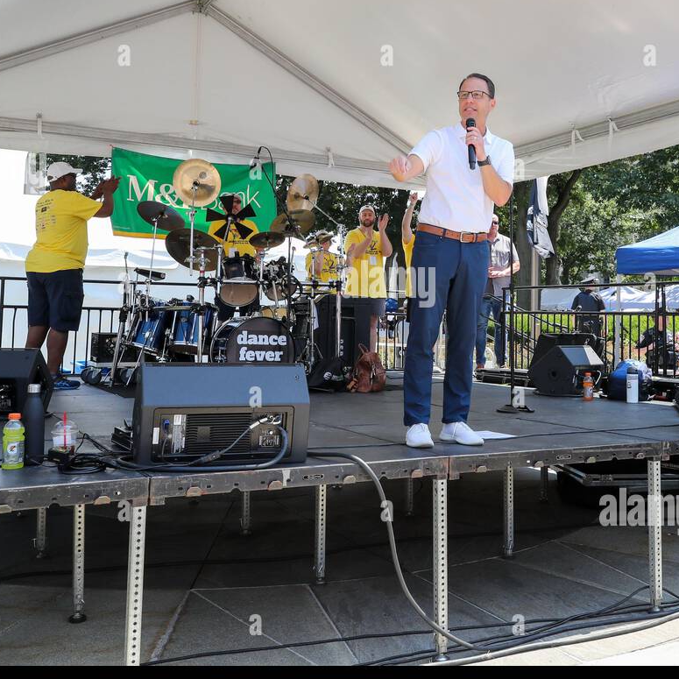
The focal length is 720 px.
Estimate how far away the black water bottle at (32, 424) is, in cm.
249.8
